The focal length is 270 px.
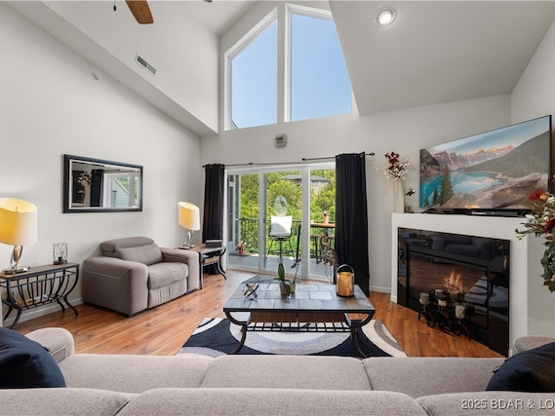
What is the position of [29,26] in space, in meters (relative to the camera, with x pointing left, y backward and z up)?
(2.56, -2.89, 1.88)

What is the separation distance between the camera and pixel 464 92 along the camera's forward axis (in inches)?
119

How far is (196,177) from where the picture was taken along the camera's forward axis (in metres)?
5.09

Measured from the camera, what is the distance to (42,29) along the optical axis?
2979 millimetres

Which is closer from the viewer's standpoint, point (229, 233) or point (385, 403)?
point (385, 403)

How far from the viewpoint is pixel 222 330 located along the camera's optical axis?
2.62 metres

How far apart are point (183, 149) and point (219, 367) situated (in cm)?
414

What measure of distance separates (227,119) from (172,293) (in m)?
3.20

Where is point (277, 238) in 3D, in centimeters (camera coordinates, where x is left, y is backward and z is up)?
(-1, -414, -47)

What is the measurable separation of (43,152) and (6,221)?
96 centimetres

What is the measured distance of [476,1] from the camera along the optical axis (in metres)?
2.16

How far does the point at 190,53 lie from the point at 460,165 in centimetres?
421

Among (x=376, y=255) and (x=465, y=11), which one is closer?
(x=465, y=11)

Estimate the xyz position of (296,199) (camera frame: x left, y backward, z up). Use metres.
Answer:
(-0.32, -4.43, 0.15)

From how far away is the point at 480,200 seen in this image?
2.48m

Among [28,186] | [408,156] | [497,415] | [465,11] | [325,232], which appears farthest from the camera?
[325,232]

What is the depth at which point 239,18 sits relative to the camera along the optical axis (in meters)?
4.80

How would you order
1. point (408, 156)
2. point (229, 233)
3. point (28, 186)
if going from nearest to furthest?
point (28, 186)
point (408, 156)
point (229, 233)

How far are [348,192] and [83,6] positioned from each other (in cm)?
369

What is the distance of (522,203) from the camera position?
2151 mm

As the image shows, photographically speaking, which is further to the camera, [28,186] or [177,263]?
[177,263]

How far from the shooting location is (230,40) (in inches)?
193

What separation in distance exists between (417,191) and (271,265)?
2692 mm
